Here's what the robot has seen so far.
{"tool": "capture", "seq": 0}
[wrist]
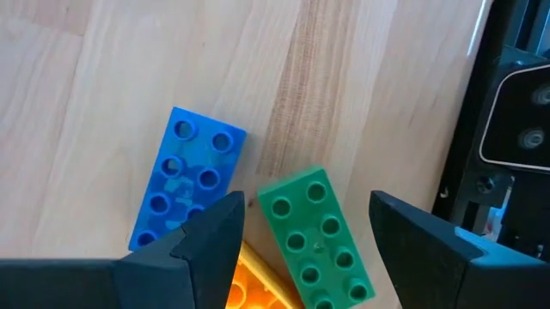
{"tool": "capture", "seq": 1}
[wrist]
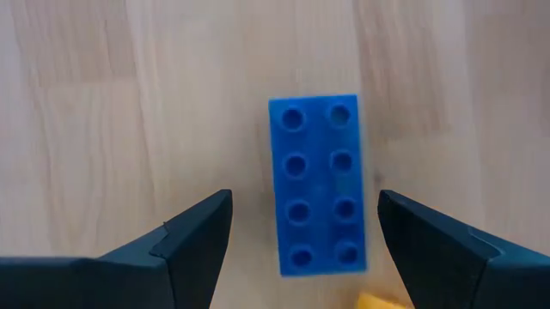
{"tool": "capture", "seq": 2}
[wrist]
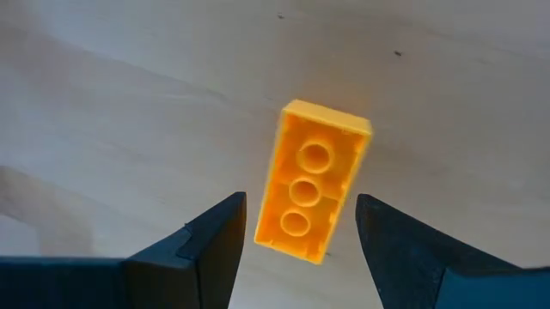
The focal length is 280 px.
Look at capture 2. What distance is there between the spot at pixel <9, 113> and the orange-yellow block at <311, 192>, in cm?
22.3 cm
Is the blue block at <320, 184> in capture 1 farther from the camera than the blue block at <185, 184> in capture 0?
nope
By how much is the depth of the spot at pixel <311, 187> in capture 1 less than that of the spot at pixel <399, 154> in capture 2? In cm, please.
2.4 cm
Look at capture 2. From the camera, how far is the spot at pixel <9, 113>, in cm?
19.1 cm
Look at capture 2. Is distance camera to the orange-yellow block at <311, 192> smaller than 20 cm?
yep
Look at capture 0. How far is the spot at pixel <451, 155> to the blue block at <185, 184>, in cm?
13.8 cm
